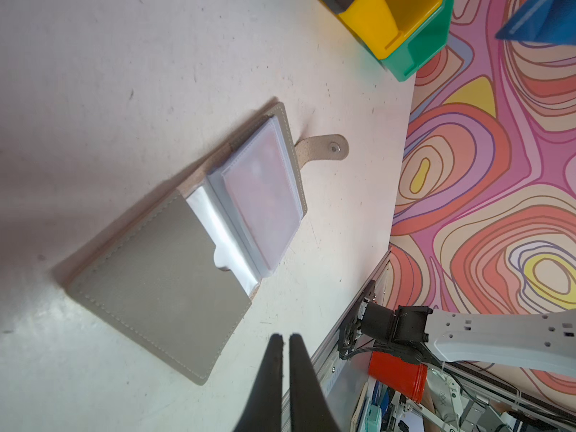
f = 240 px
Give me the range from the camera to the reddish card near (260,194).
a: 0.164m b: 1.651m c: 0.764m d: 0.354m
a
What is the depth value of the spot at (438,152)?
a: 1.986m b: 1.131m c: 3.487m d: 0.644m
d
What is the depth value of the spot at (133,357)?
a: 0.058m b: 0.591m c: 0.126m d: 0.273m
c
